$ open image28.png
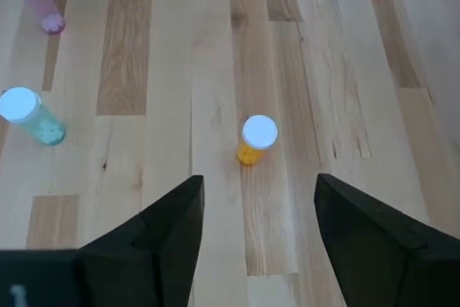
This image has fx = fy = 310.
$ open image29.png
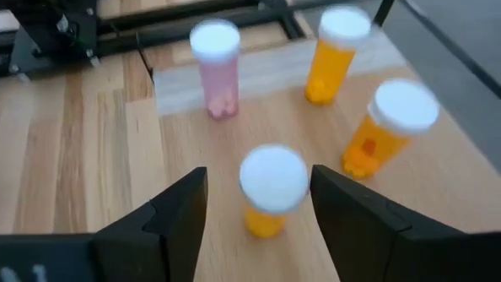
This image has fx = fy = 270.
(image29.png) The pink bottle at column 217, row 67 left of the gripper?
yes
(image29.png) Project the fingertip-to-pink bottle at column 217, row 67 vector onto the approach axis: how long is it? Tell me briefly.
Approximately 0.053 metres.
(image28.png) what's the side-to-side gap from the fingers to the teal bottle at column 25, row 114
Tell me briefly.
About 0.161 metres left.
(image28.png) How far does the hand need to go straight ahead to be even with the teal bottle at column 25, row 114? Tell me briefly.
Roughly 0.120 metres ahead of the tips.
